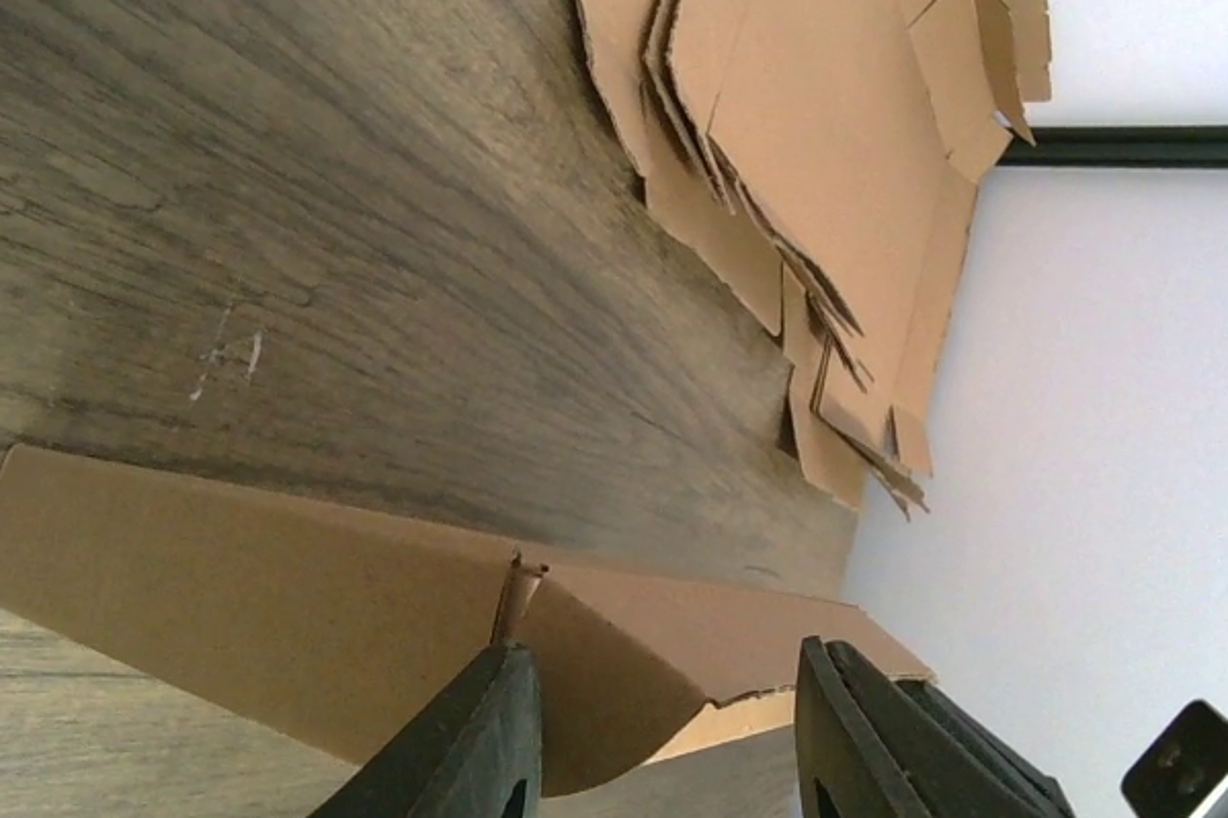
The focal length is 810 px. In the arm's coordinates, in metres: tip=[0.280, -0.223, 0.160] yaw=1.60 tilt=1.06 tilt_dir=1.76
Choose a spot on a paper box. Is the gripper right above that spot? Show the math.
Paper box: pixel (312, 616)
Where the gripper would land: (669, 689)
Gap right in the image ~ -0.010 m
Gap up in the image ~ -0.001 m
Image right, in the arm's axes = (cos(yaw), sin(yaw)) = (cos(1.60), sin(1.60)) = (-0.029, 1.000)
Image up, in the arm's axes = (-sin(yaw), cos(yaw)) = (-1.000, -0.029)
Move = gap right * image right + gap up * image up = -0.010 * (-0.029, 1.000) + (-0.001) * (-1.000, -0.029) = (0.001, -0.010) m
New position = tip + move = (0.280, -0.223) + (0.001, -0.010) = (0.281, -0.233) m
Distance to move = sqrt(0.001**2 + (-0.010)**2) = 0.010 m
Lined up (within 0.02 m)? 0.010 < 0.02, so yes
